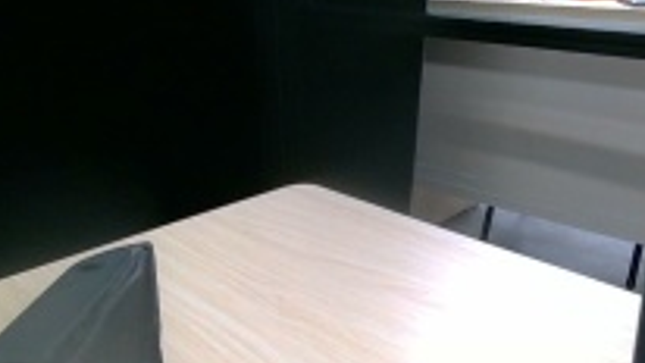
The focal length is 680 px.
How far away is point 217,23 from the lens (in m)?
1.582

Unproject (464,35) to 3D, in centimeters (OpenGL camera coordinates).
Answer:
(25.8, 26.0, -124.3)

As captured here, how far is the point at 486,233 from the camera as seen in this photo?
2.061m

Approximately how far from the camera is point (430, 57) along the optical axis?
1.749 metres

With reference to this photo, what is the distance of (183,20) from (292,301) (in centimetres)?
116.1

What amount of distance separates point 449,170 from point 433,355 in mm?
1417

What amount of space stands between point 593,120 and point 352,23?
56.1cm

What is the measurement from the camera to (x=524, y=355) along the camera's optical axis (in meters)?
0.407

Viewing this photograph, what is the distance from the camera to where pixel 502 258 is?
0.532 metres

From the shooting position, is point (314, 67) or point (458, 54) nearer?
point (314, 67)

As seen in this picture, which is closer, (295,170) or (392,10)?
(392,10)

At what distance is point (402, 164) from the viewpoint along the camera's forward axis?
1.434 meters

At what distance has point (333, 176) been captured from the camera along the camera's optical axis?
1.573m

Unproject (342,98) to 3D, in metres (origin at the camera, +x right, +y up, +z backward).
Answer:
(0.046, 0.178, -1.503)

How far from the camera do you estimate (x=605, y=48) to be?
1062 mm

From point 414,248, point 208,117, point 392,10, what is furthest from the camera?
point 208,117

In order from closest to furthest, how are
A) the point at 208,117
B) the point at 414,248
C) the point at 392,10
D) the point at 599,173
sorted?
the point at 414,248
the point at 392,10
the point at 599,173
the point at 208,117

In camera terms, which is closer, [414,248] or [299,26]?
[414,248]

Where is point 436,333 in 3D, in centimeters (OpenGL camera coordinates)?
(7.5, -9.9, -43.4)

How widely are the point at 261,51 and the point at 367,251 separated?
3.692 feet

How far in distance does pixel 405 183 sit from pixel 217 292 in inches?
38.66

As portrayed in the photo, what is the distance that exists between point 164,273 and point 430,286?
20.7cm

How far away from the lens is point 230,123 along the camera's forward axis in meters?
1.657
